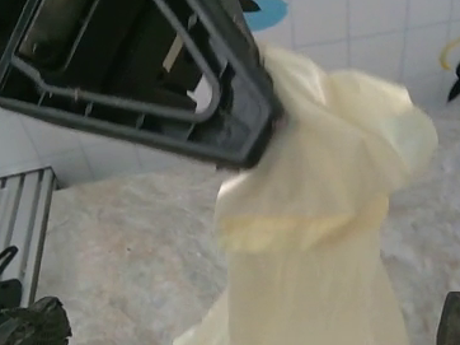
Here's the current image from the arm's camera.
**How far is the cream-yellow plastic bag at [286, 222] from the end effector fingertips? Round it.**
Roughly 0.02 m.

